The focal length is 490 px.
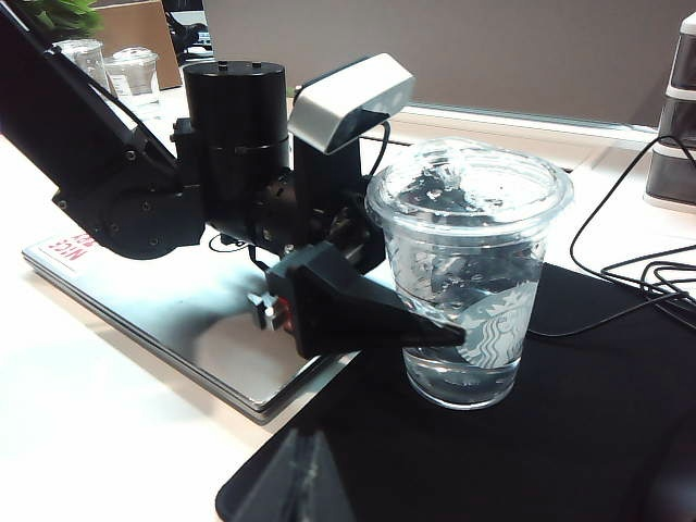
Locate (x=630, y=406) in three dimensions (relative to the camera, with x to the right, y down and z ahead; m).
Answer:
(0.145, 0.077, 0.261)

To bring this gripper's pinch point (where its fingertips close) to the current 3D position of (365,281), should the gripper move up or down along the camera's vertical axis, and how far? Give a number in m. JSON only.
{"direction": "up", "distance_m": 0.027}

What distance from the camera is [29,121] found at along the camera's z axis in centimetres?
26.4

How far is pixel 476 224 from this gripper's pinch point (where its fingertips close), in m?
0.130

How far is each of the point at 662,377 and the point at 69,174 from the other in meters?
0.352

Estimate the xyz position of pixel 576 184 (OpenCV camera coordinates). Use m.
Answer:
(0.232, -0.078, 0.517)

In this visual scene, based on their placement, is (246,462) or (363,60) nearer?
(363,60)

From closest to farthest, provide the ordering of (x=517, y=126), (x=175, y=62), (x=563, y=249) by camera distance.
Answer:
(x=563, y=249) < (x=517, y=126) < (x=175, y=62)

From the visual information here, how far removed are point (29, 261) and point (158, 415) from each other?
0.795 feet

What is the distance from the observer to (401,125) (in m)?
0.743

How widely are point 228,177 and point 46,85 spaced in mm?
103

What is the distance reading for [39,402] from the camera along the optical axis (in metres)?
0.306

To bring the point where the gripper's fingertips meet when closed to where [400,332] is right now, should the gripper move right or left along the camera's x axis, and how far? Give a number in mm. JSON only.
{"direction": "right", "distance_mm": 31}

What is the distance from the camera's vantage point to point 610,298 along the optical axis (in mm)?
341

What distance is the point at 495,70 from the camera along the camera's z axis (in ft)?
2.203

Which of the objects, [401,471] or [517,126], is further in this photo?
[517,126]

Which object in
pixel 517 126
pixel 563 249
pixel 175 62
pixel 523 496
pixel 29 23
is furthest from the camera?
pixel 175 62

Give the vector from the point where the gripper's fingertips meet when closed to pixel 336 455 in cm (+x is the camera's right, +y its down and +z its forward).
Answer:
(0.0, 6.1, 15.2)

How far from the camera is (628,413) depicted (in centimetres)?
25.7

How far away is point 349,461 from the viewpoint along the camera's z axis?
24.5cm

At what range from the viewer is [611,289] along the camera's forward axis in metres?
0.349

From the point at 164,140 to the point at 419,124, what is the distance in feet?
1.284

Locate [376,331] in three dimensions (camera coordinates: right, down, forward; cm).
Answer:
(1.1, 3.4, 23.6)

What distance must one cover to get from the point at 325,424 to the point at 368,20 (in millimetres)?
674

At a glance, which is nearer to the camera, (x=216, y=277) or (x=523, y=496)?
(x=523, y=496)

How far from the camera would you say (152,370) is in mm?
323

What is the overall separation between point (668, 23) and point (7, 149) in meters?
0.931
